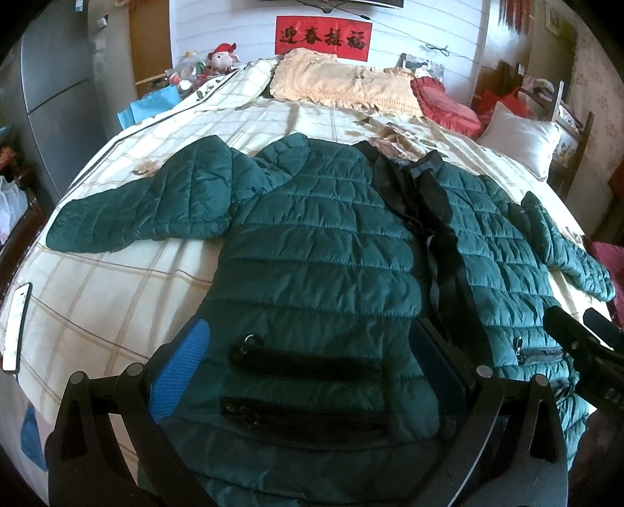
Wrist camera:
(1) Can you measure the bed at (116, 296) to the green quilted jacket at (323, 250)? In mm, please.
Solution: Roughly 239 millimetres
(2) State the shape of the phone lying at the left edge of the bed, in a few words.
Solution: rectangular with rounded corners
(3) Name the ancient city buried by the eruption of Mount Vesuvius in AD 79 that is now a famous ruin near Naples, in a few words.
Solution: Pompeii
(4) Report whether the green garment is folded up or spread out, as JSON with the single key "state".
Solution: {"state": "spread out"}
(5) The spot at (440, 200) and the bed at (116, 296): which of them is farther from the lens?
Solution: The spot at (440, 200)
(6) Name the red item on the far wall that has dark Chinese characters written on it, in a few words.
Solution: a paper banner
